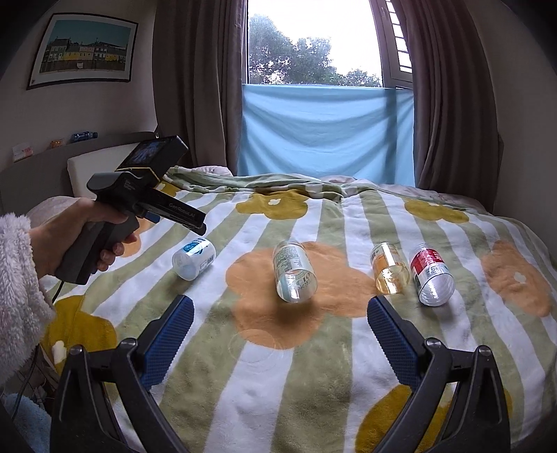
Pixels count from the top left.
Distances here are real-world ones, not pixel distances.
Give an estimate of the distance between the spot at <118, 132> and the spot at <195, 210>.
1.21 meters
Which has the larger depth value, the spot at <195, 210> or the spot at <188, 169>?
the spot at <188, 169>
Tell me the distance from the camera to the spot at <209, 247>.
0.40 meters
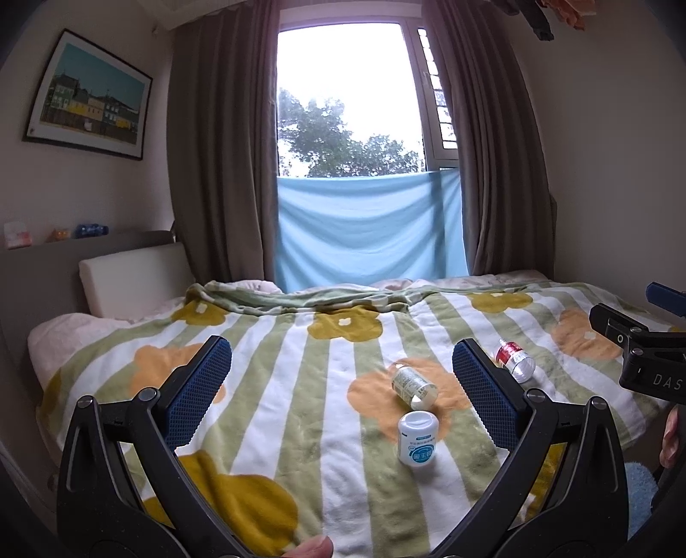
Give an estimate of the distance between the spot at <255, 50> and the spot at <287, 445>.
1.67 meters
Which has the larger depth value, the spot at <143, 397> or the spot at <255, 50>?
the spot at <255, 50>
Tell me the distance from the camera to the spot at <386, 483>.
0.28 meters
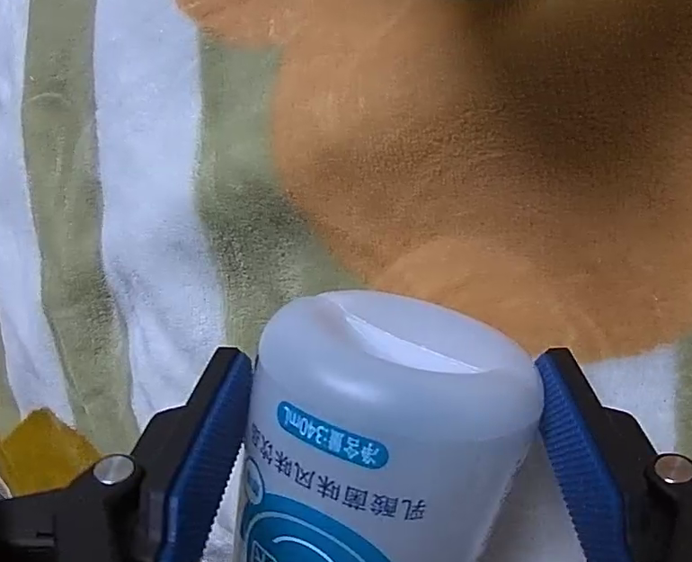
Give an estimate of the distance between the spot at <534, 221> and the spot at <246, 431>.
0.08 meters
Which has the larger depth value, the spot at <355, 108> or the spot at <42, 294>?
the spot at <42, 294>
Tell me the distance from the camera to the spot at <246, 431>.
0.11 meters
